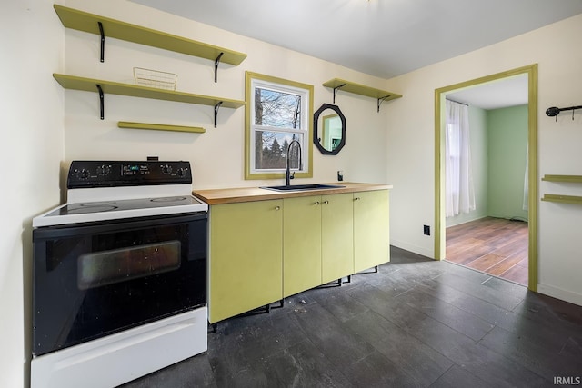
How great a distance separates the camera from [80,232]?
1.18m

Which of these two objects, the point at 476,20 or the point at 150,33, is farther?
the point at 476,20

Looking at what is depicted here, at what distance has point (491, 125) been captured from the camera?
5.40 meters

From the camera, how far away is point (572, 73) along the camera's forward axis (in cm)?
203

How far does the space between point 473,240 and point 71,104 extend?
4947mm

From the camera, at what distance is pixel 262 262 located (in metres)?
1.79

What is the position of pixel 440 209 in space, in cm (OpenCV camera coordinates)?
(178, 18, 298)

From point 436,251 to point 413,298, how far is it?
1.15 meters

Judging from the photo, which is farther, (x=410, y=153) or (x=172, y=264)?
(x=410, y=153)

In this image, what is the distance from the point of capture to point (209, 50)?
196cm

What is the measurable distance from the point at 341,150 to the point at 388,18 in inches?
53.6

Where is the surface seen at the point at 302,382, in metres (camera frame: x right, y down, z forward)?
(0.06, 0.98, 1.31)

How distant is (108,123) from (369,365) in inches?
90.6

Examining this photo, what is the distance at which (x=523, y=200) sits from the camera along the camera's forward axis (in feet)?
16.1

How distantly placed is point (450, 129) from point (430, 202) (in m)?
2.24

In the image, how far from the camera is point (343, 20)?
2086mm

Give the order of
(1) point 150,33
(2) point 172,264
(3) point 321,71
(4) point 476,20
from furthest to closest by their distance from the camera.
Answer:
(3) point 321,71, (4) point 476,20, (1) point 150,33, (2) point 172,264

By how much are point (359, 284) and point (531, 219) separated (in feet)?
5.46

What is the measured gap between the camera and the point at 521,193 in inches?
196

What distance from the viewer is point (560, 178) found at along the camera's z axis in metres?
2.05

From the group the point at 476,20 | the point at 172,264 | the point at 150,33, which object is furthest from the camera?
the point at 476,20

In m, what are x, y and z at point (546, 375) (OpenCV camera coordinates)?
(1.36, 0.97, 1.33)

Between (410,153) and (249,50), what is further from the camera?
(410,153)
